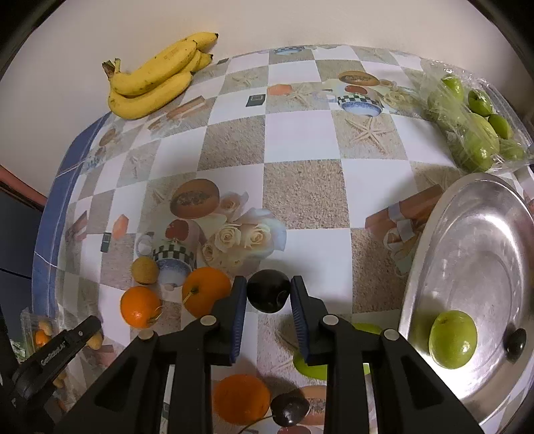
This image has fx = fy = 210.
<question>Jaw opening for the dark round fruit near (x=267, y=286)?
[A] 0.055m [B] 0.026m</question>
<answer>B</answer>
